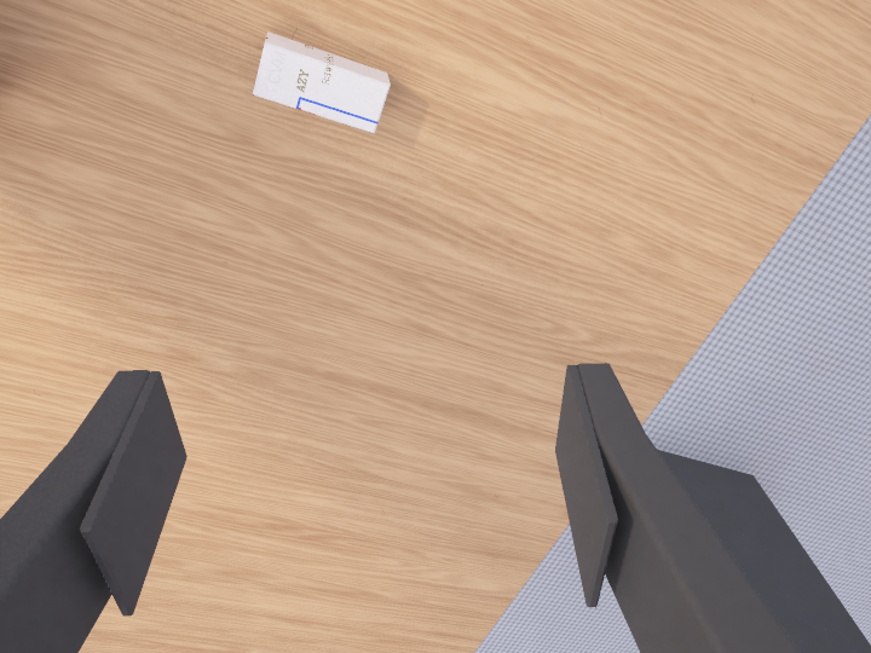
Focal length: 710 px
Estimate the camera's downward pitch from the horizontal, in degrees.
56
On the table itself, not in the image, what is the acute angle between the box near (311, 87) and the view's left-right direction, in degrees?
20
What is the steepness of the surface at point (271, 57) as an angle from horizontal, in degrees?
0
